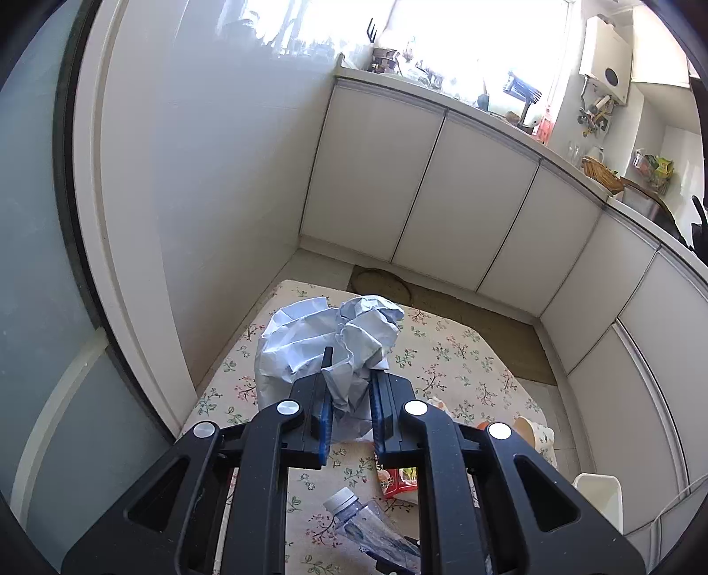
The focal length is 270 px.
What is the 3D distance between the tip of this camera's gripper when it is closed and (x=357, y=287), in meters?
0.94

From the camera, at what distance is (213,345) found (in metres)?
0.61

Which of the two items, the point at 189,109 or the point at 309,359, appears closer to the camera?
the point at 309,359

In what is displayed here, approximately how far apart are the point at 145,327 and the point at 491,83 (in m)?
1.55

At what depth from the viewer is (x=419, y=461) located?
2.50 inches

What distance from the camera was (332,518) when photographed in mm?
232

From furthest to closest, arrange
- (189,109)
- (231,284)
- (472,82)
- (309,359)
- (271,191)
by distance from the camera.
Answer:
(472,82), (271,191), (231,284), (189,109), (309,359)

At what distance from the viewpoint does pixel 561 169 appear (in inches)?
29.34

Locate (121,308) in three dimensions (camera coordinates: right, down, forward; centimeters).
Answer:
(-17.9, 1.5, 15.4)

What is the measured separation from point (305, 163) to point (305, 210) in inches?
8.80

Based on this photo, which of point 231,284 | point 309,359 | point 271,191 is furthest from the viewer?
point 271,191

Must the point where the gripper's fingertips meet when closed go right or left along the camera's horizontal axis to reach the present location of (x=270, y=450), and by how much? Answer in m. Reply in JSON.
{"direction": "left", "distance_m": 0.021}

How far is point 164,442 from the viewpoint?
26.2 cm

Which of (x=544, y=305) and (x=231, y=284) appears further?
(x=544, y=305)

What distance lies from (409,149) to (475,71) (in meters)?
0.90

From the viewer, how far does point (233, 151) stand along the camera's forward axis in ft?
1.40

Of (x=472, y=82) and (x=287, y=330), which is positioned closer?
(x=287, y=330)

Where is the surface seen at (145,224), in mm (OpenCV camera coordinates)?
(-159, -50, 160)

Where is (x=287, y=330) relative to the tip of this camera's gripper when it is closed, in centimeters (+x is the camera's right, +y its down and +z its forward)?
(-2.8, -1.7, -1.6)

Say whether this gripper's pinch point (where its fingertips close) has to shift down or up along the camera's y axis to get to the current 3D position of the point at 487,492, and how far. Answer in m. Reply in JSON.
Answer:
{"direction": "down", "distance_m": 0.018}

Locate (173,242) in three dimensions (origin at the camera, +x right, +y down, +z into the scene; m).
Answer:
(-0.280, -0.073, 0.353)

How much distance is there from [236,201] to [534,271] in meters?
1.15

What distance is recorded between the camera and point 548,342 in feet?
3.37

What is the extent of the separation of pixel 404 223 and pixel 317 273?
1.289ft

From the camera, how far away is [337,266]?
115.2 cm

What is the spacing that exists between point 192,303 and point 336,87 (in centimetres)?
82.2

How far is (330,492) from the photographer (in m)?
0.26
